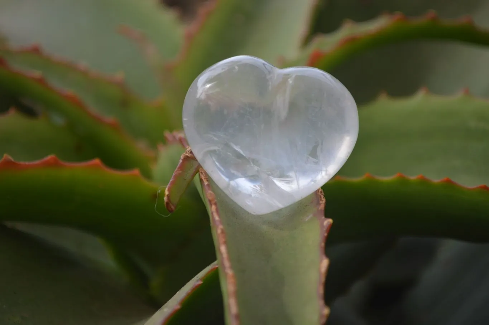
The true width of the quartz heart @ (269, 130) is 54 millimetres.
